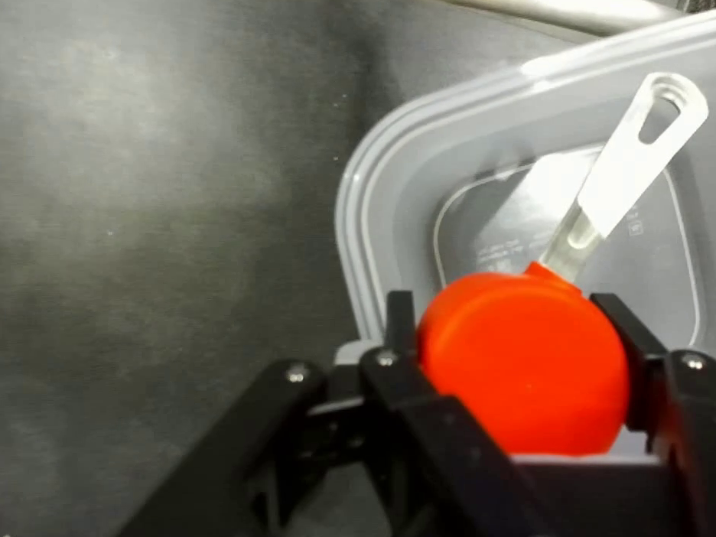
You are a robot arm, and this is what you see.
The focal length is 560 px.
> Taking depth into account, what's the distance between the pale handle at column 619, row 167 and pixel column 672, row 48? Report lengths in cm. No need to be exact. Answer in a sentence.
The pale handle at column 619, row 167 and pixel column 672, row 48 sit about 4 cm from each other.
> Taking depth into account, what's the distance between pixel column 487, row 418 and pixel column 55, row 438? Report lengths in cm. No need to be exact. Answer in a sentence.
Pixel column 487, row 418 and pixel column 55, row 438 sit about 23 cm from each other.
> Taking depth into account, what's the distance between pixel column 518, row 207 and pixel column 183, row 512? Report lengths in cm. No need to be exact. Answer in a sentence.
Pixel column 518, row 207 and pixel column 183, row 512 sit about 19 cm from each other.
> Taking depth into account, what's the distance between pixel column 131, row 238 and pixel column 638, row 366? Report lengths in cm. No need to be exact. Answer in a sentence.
Pixel column 131, row 238 and pixel column 638, row 366 sit about 21 cm from each other.
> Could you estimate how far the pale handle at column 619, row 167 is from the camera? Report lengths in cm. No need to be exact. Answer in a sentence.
Along the camera's viewing axis, the pale handle at column 619, row 167 is 16 cm out.
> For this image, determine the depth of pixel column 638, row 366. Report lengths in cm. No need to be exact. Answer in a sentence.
Pixel column 638, row 366 has a depth from the camera of 13 cm.
